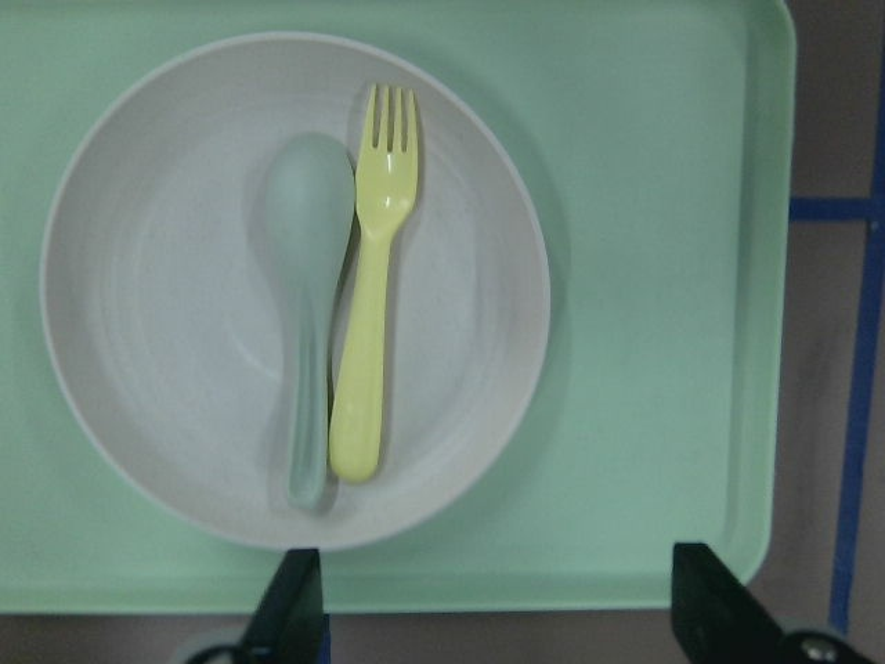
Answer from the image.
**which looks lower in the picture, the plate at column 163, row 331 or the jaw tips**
The jaw tips.

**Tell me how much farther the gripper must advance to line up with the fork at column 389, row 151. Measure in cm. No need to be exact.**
12 cm.

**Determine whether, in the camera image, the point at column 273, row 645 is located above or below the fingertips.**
Below.

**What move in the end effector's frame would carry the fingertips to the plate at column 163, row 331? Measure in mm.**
Left: 136 mm / up: 46 mm / forward: 123 mm.

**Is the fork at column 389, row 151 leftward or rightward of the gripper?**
Left.

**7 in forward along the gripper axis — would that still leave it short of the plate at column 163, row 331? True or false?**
False.

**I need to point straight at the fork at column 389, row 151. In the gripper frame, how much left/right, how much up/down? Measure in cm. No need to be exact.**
Left: 4 cm / up: 12 cm.

